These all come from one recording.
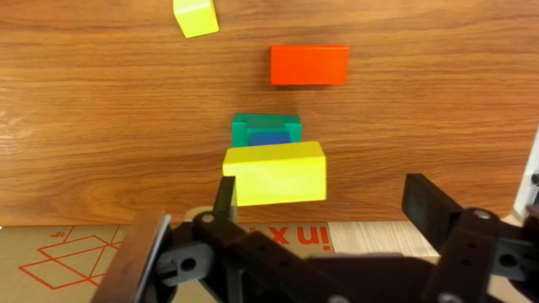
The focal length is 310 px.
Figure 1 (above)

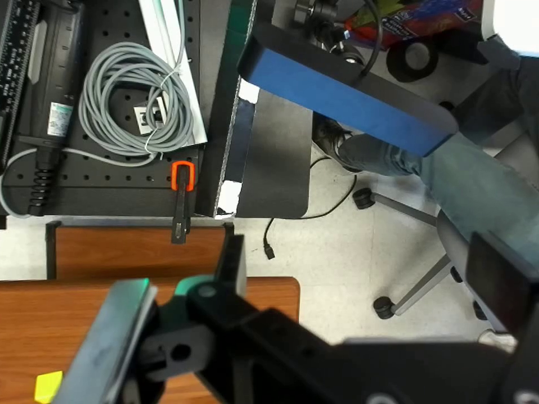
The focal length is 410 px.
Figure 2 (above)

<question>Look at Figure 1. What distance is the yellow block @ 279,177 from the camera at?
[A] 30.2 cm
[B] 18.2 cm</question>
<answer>B</answer>
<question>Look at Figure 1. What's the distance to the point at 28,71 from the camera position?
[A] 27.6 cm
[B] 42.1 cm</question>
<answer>A</answer>
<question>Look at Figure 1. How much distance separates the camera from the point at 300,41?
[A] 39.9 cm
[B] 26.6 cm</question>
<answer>B</answer>
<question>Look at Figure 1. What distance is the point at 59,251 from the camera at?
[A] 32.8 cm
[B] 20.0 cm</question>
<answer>A</answer>
